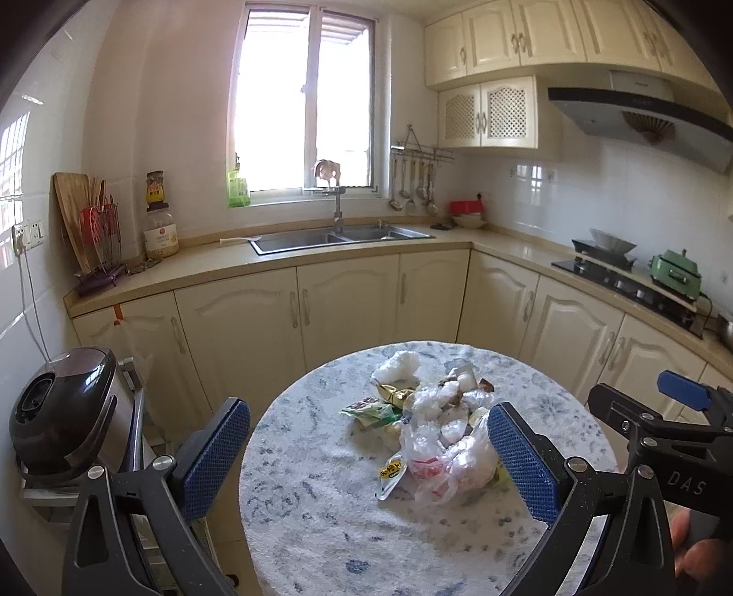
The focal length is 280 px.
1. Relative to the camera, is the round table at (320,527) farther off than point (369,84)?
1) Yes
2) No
2) No
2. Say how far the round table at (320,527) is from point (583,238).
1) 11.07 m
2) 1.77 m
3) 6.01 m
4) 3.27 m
2) 1.77 m
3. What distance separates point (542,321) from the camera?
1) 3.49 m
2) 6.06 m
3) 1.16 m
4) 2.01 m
3) 1.16 m
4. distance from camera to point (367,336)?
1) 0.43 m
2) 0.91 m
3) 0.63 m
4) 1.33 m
4) 1.33 m
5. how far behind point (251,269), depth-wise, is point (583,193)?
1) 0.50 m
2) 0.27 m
2) 0.27 m
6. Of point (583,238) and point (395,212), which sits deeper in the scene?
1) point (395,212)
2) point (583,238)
1) point (395,212)
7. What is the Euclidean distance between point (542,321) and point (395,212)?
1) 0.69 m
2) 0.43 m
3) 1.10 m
3) 1.10 m
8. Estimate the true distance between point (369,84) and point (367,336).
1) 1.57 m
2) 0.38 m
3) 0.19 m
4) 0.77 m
1) 1.57 m
